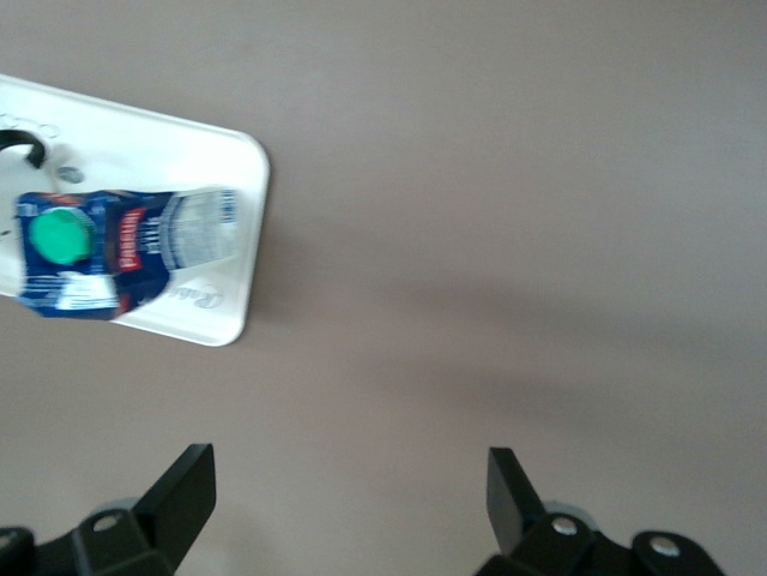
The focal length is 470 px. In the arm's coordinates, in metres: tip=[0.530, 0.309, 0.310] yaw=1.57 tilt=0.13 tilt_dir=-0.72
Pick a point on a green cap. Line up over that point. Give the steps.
Green cap: pixel (60, 233)
Where the gripper would land: (398, 283)
Error right in the picture ~ -0.190 m
Error up in the picture ~ 0.070 m
Picture right, in the arm's axes = (cos(yaw), sin(yaw)) = (cos(1.57), sin(1.57)) = (0.001, 1.000)
Picture up, in the arm's axes = (-sin(yaw), cos(yaw)) = (-1.000, 0.001)
Move = error right * picture right + error up * picture up = -0.190 * (0.001, 1.000) + 0.070 * (-1.000, 0.001) = (-0.070, -0.190) m
New position = tip + move = (0.530, 0.309) + (-0.070, -0.190) = (0.460, 0.119) m
Distance to move = sqrt((-0.070)**2 + (-0.190)**2) = 0.202 m
Lined up before moving (within 0.02 m)? 0.202 >= 0.02, so no
